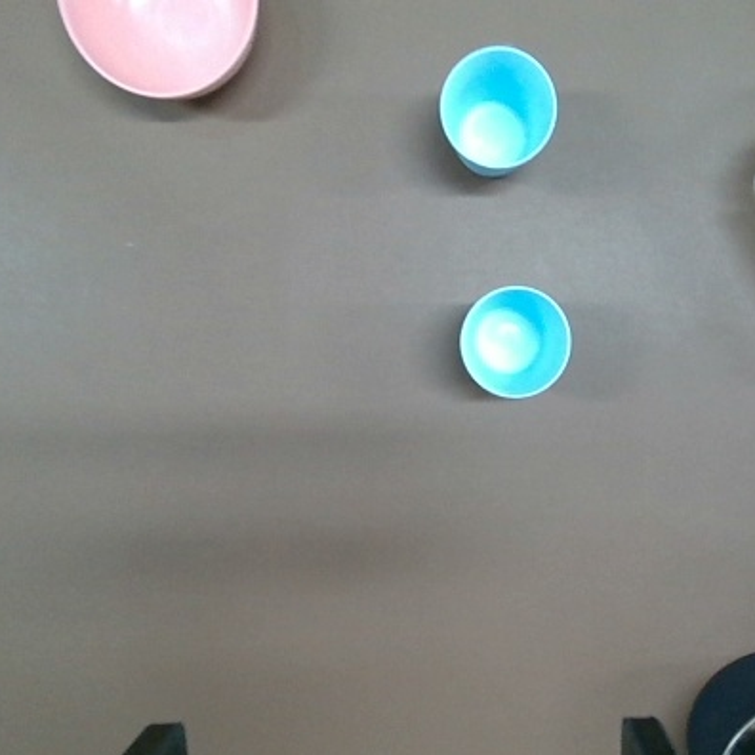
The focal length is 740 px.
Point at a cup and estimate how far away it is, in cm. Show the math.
Pixel: (500, 96)
Endpoints: (465, 58), (531, 157)
Span in the image = sqrt((531 - 465)^2 + (157 - 58)^2) = 119 px
True span ≈ 8.4 cm
Distance from the camera = focal length * true span / span in the image = 740 * 8.4 / 119 = 52.2 cm
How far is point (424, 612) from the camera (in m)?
0.64
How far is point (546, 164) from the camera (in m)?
0.57
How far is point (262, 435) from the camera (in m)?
0.61
